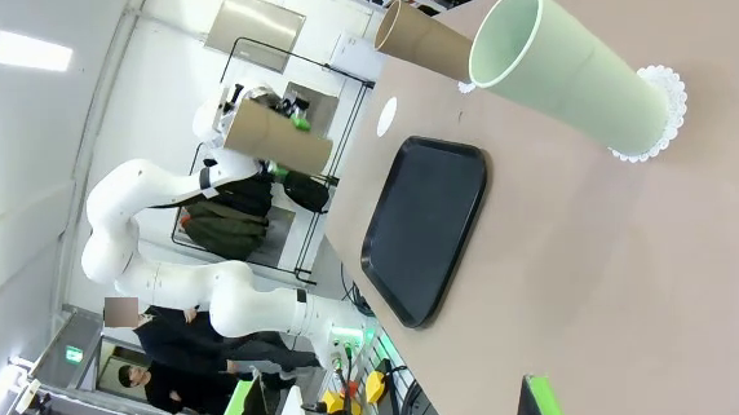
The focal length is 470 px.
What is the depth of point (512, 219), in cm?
50.9
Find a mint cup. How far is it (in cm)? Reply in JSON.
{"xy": [535, 56], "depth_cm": 27.5}
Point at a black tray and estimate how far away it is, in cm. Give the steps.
Pixel: (437, 179)
Edges: (390, 304), (452, 144)
Size in pixels = √((452 - 390)² + (304 - 144)²) = 172 px
True size ≈ 26.2 cm
Depth = focal length × true size / size in pixels = 470 × 26.2 / 172 = 71.6 cm
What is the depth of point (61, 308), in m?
4.010
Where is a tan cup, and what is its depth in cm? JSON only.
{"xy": [411, 36], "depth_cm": 61.4}
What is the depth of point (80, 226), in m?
3.928
